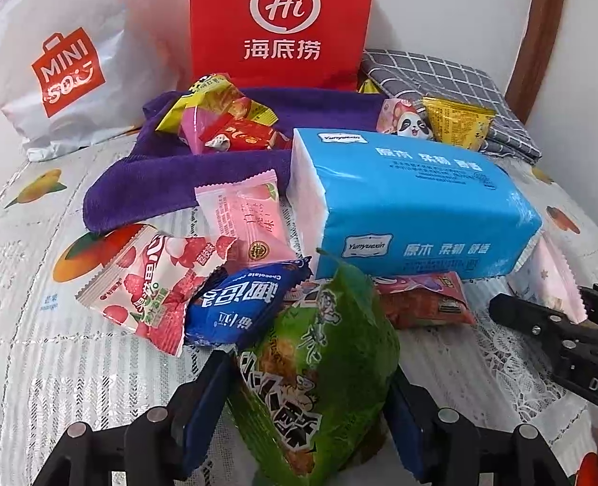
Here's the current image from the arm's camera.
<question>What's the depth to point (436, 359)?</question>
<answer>5.0 inches</answer>
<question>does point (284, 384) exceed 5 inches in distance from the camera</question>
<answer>no</answer>
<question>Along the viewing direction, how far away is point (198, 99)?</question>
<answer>8.5 inches</answer>
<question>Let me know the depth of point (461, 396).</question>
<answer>4.4 inches</answer>
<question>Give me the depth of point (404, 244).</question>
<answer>5.5 inches</answer>
